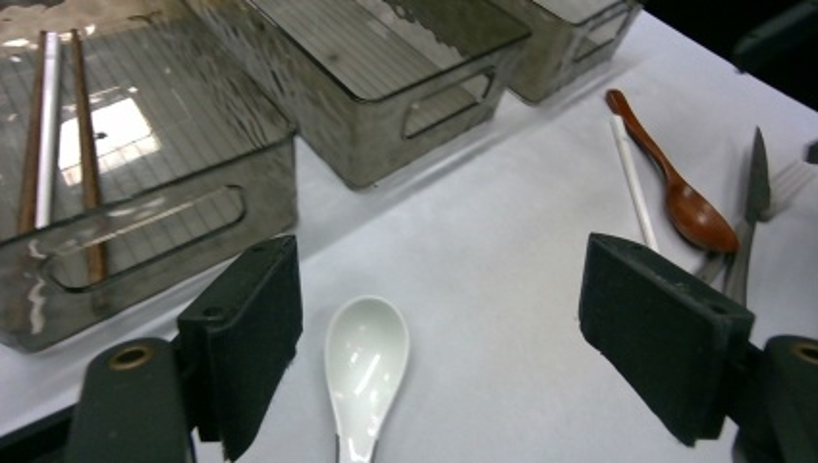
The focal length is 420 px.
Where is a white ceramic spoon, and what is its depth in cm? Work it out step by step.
Position in the image: (363, 373)
Opposite edges: (327, 379), (402, 379)
Span in the image = 402 − 327 = 75 px
Real span ≈ 3.8 cm
Distance = focal length × real span ÷ span in the image = 420 × 3.8 ÷ 75 = 21.3 cm
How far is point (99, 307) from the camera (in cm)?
19.7
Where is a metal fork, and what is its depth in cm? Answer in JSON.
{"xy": [774, 205], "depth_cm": 33.8}
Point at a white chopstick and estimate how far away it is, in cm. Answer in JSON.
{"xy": [633, 184], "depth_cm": 32.9}
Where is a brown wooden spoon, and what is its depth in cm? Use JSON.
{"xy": [685, 188], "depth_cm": 31.7}
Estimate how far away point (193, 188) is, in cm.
18.0
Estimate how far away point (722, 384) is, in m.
0.07
